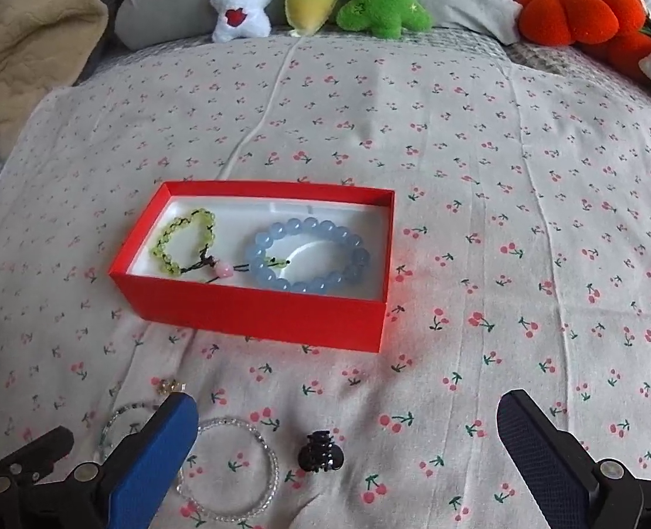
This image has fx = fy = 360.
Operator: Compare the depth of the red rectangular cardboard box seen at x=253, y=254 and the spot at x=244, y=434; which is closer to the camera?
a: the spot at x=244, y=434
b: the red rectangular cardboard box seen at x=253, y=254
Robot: a
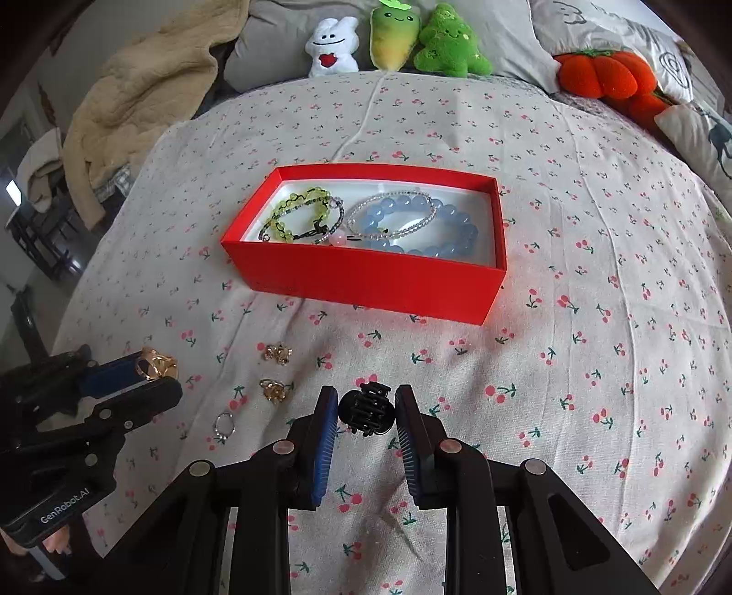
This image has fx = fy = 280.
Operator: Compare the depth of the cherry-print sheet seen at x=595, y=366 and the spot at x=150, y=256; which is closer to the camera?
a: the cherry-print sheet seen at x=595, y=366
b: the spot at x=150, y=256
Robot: a
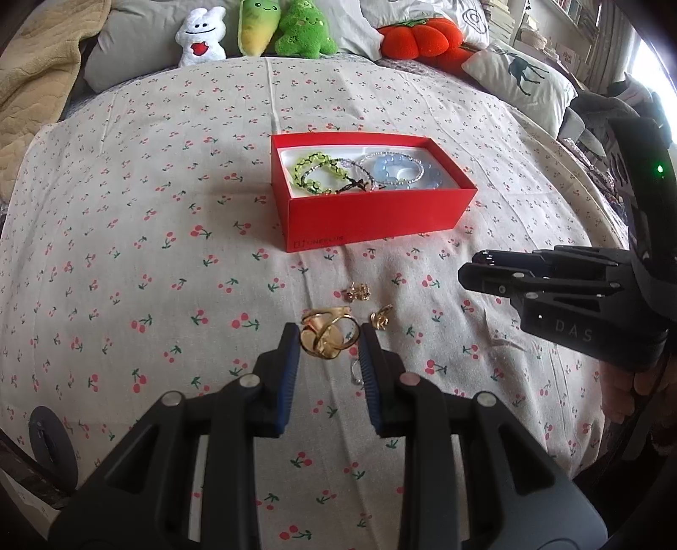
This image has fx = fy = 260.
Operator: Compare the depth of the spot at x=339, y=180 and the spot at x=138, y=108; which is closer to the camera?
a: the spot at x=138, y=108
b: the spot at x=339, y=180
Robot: b
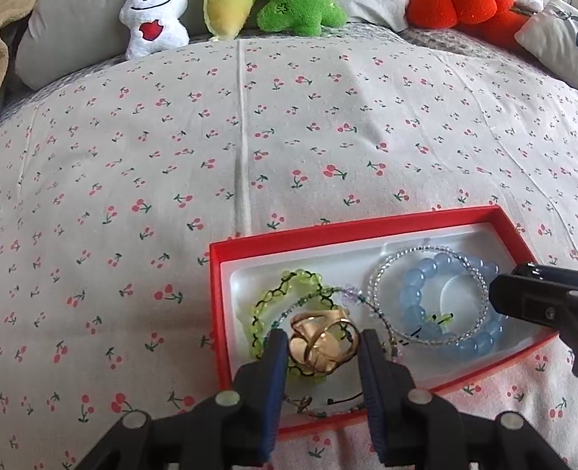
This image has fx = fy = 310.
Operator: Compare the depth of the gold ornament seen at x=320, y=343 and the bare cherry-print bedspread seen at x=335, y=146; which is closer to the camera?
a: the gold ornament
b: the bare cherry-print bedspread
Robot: a
